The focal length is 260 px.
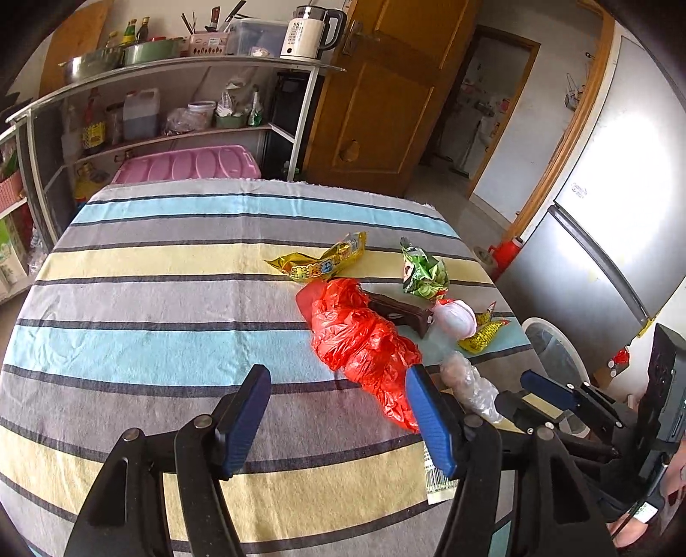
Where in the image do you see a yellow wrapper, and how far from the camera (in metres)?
[322, 262], 0.224 metres

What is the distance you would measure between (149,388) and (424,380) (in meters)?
0.169

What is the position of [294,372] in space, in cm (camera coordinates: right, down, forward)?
(-3.3, 5.2, 18.0)

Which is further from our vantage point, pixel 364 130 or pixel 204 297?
pixel 364 130

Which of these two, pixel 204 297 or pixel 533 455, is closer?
pixel 533 455

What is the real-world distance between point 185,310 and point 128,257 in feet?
0.333

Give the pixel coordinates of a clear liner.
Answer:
[553, 347]

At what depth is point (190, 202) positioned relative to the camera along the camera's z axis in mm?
277

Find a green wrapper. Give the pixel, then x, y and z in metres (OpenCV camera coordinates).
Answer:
(425, 272), at (0.073, -0.023, 0.221)

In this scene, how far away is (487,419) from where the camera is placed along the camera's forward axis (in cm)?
18.5

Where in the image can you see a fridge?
(609, 214)

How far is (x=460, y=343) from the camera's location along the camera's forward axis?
23.5 cm

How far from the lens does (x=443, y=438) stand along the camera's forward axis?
7.0cm

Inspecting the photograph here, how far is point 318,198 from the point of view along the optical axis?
0.354 metres

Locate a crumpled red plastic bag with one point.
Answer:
(365,339)

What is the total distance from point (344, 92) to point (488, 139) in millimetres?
2898

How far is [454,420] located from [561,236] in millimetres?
790

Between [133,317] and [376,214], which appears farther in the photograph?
[376,214]

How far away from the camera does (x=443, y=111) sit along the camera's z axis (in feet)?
7.070

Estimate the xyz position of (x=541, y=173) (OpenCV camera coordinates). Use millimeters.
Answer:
(1723, -1084, 1583)

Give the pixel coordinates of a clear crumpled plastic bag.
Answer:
[470, 381]

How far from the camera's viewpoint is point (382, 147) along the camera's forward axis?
1235 millimetres

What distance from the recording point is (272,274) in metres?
0.235
